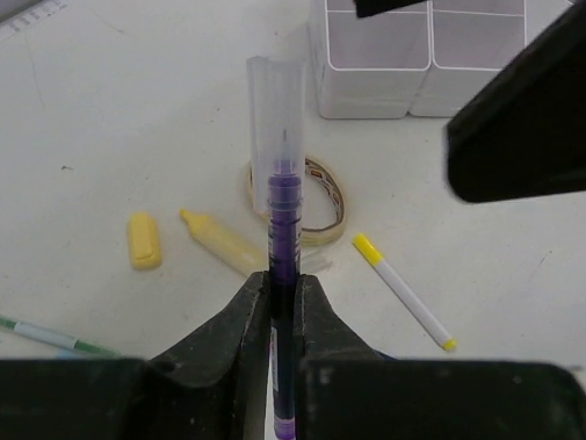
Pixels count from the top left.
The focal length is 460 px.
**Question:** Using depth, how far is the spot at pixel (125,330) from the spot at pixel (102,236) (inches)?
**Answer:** 3.4 inches

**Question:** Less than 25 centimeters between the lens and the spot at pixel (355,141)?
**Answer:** no

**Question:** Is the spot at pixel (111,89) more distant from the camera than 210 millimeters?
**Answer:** yes

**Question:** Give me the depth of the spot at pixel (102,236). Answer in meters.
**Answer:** 0.389 meters

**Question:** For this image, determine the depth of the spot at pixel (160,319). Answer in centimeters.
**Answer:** 36.2 centimeters

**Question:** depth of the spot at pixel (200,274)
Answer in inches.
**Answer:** 15.0 inches

